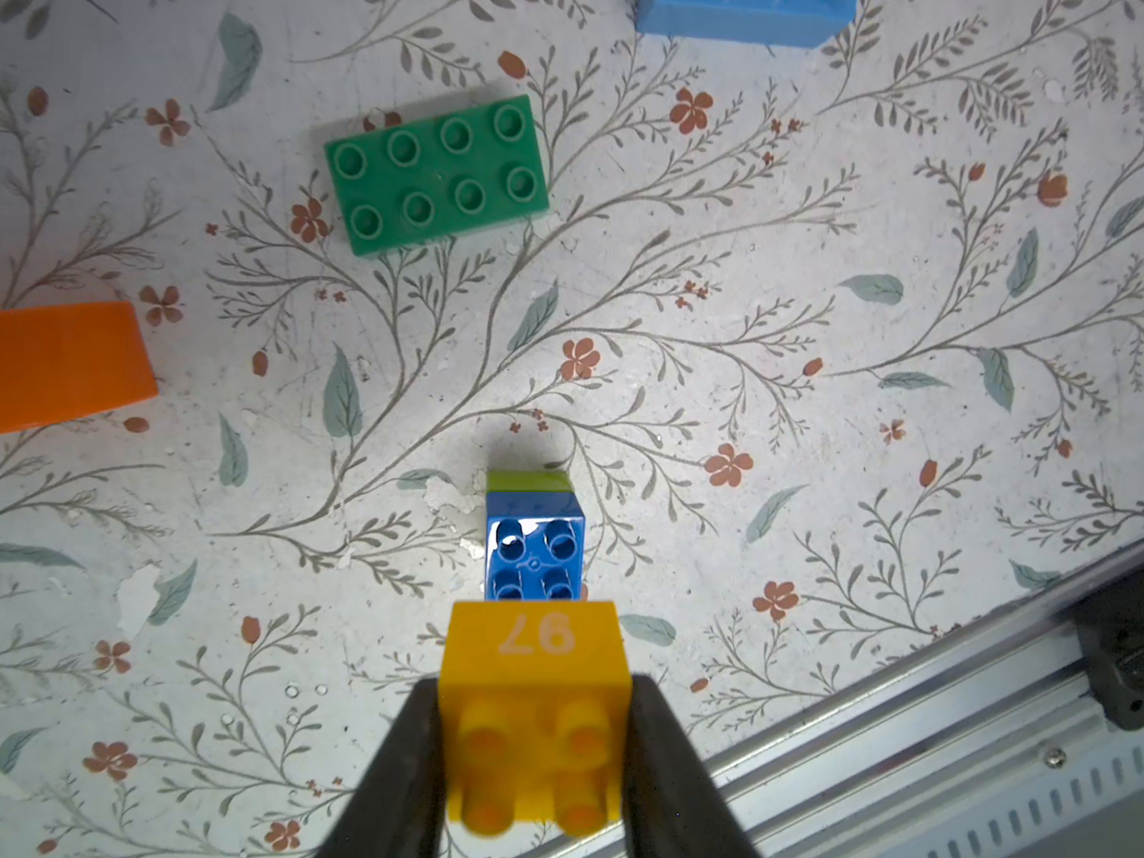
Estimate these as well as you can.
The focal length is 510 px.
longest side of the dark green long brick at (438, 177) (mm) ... 63
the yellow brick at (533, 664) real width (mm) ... 29
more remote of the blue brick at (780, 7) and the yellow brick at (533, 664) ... blue brick
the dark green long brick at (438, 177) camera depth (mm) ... 156
